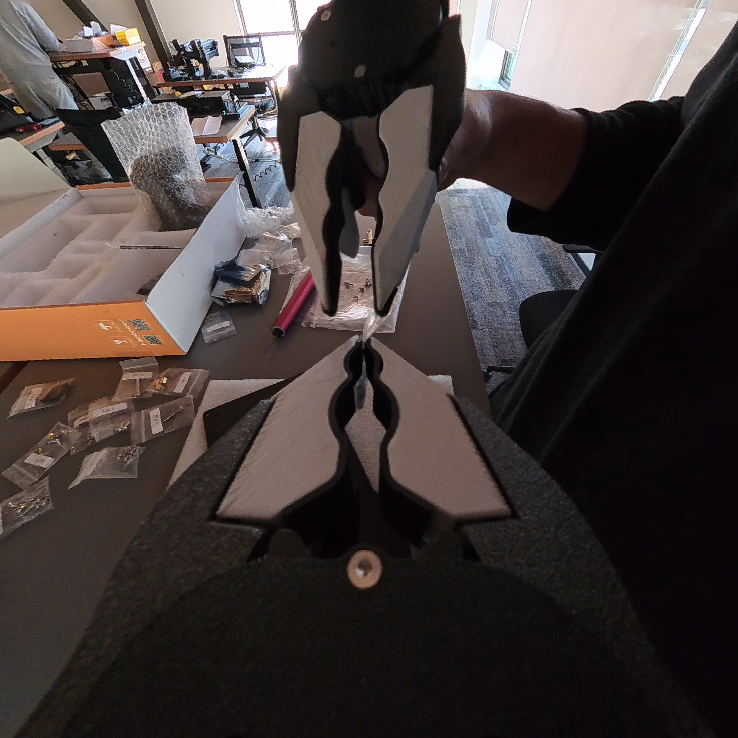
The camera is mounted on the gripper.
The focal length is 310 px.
> what's the gap in depth from the dark worktop at x=80, y=559 to the orange-sided box at x=92, y=327
In centimeters, please. Number only.
9.3
> Camera distance of point x=439, y=341 in centimeters? Number only.
39.2
> In this picture, how far from the camera is point x=65, y=258 in centimeters? Number only.
43.2
> Point x=50, y=497: how much farther than point x=401, y=650 in centimeters? Number only.
25.3
> how far away is point x=228, y=334 from the camera in this shot
In centimeters, please. Number only.
41.6
